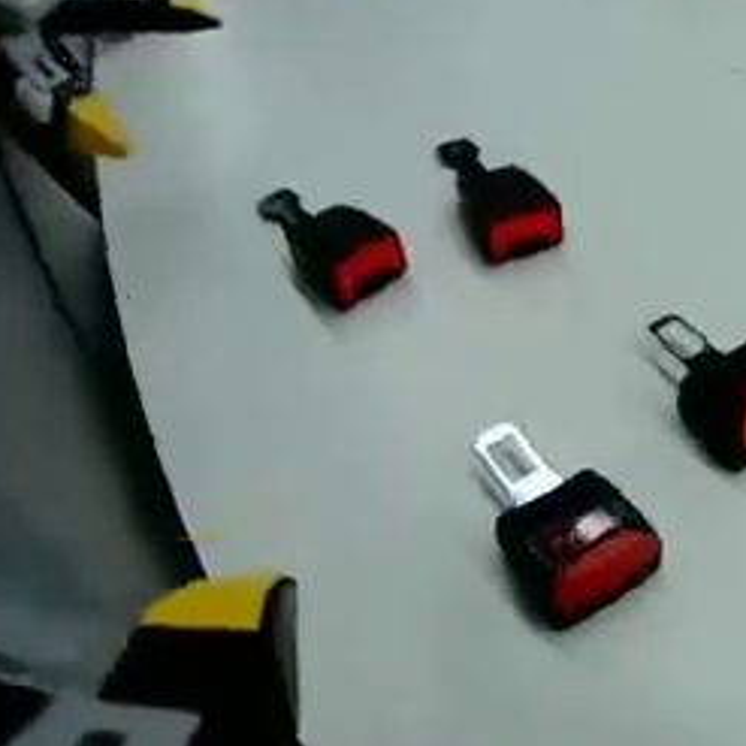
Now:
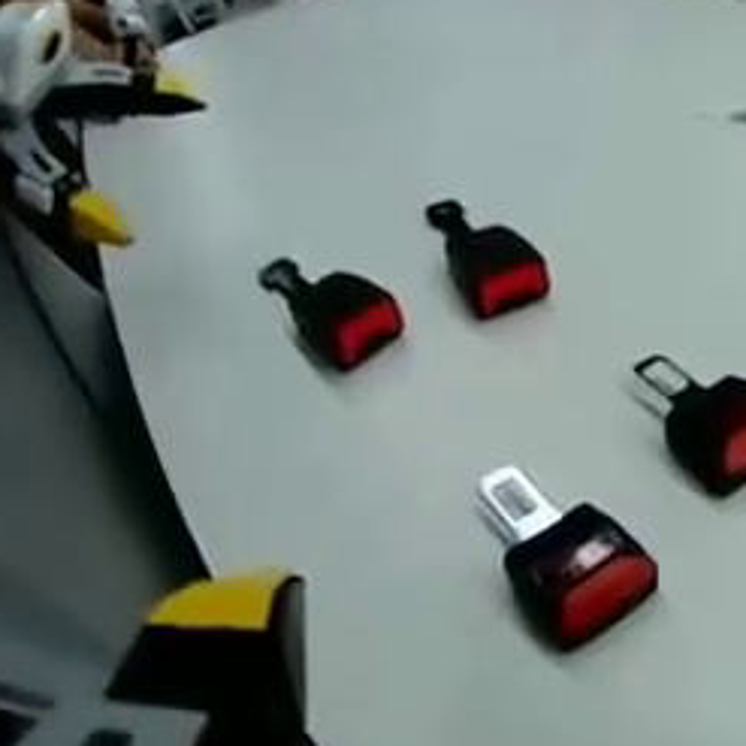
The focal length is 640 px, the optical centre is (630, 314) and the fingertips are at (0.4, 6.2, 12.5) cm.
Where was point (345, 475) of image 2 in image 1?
[336, 423]
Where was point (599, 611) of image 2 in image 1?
[598, 587]
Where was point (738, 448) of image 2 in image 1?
out of view
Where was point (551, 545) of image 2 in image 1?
[549, 512]
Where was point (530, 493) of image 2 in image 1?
[528, 454]
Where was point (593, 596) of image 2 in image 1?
[592, 571]
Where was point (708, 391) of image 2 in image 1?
[725, 356]
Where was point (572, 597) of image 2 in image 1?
[570, 571]
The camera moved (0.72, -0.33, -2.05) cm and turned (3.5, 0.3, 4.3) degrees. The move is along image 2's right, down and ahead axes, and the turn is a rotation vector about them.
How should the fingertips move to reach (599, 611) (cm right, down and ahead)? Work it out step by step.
In image 1: (598, 587)
Lens distortion: too large to triangulate
Depth by eye ~ 22.6 cm
Right of the camera ~ -1.2 cm
Down from the camera ~ 11.4 cm
Offset = (right, down, depth) - fingertips = (-1.2, 11.4, 22.6) - (0.4, 6.2, 12.5) = (-1.6, 5.2, 10.1) cm
Would the fingertips close on that exact spot? no
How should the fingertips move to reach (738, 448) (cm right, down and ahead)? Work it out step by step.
In image 1: out of view, so can't triangulate
Depth by eye ~ 28.2 cm
Right of the camera ~ 4.9 cm
Down from the camera ~ 6.1 cm
Offset = (right, down, depth) - fingertips = (4.9, 6.1, 28.2) - (0.4, 6.2, 12.5) = (4.5, -0.1, 15.7) cm
Would the fingertips close on that exact spot? no
